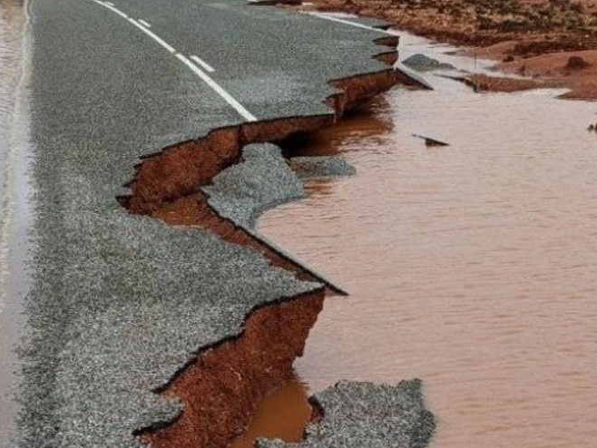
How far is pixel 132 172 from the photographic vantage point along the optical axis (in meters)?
9.75

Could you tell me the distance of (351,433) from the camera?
209 inches

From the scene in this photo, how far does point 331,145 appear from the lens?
523 inches

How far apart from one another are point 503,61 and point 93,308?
17470 mm

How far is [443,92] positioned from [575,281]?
1005 cm

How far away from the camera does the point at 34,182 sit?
32.2 feet

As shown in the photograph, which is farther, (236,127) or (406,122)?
(406,122)

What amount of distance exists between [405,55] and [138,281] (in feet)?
56.7

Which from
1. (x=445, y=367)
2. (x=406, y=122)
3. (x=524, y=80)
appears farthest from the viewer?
(x=524, y=80)

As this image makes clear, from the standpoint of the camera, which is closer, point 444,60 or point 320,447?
point 320,447

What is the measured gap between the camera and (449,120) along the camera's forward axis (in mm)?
15344

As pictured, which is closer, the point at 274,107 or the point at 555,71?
the point at 274,107

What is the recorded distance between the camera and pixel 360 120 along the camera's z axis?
15.0m

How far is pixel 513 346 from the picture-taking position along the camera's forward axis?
7038 mm

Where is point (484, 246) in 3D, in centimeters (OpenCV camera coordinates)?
(156, 19, 919)

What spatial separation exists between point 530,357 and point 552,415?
84cm

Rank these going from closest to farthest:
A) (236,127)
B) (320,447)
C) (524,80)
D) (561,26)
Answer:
(320,447)
(236,127)
(524,80)
(561,26)

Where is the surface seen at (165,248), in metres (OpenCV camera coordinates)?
(-0.92, 0.17, 7.69)

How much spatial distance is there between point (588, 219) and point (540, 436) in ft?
14.8

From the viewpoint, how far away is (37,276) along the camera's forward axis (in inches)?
286

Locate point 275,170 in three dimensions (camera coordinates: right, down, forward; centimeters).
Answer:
(-22, -52, 1062)

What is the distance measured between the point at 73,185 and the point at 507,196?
167 inches

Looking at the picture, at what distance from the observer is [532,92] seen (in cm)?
1833
